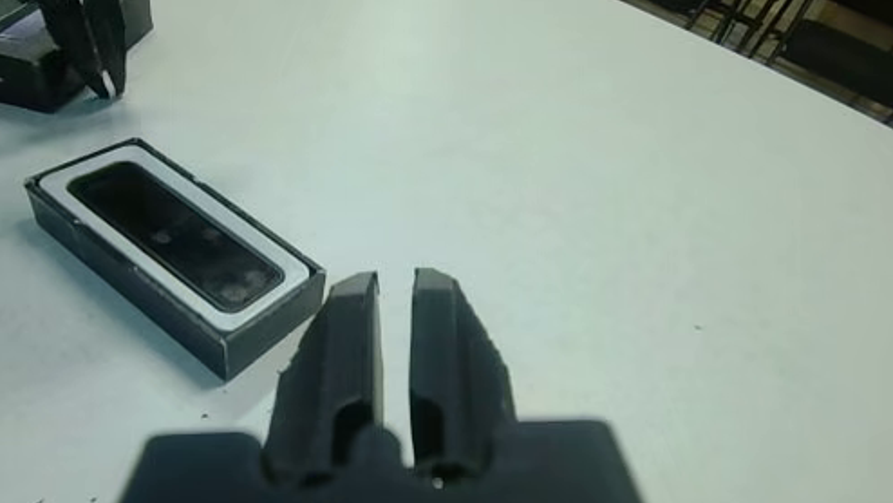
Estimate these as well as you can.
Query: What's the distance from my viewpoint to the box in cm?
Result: Around 19.2 cm.
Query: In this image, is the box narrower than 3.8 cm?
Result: Nope.
